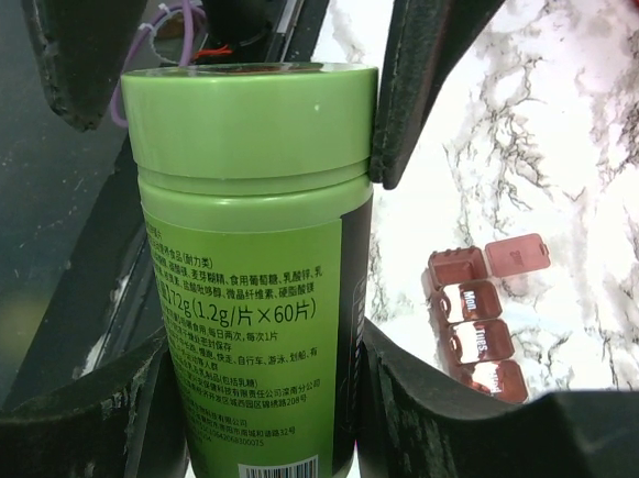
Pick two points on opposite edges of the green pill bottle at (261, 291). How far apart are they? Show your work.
True span: about 4.2 cm
Endpoints: (161, 293), (364, 289)
Span in the image = sqrt((364 - 161)^2 + (293 - 289)^2) = 203 px
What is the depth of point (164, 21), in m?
0.492
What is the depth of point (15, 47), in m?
0.509
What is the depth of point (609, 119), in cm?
37.6
